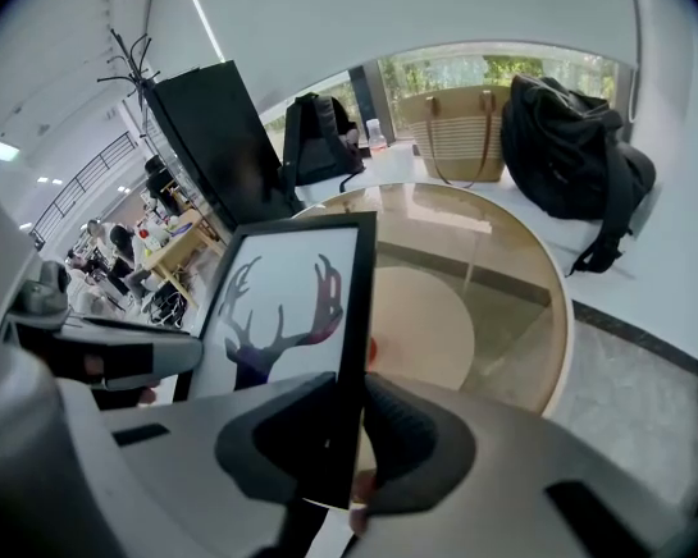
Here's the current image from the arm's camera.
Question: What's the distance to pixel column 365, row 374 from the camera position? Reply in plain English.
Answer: Close to 11.0 centimeters.

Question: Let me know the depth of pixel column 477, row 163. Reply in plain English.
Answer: Roughly 43.4 centimeters.

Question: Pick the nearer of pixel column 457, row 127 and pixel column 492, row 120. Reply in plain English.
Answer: Pixel column 492, row 120, I think.

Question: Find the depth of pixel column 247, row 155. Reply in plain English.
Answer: Approximately 69.3 centimeters.

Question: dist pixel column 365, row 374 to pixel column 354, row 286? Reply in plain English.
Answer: 5.7 centimeters

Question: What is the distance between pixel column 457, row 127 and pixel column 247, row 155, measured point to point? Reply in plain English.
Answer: Straight line: 79.6 centimeters.

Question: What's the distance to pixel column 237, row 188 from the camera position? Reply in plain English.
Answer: It's about 71.2 centimeters away.

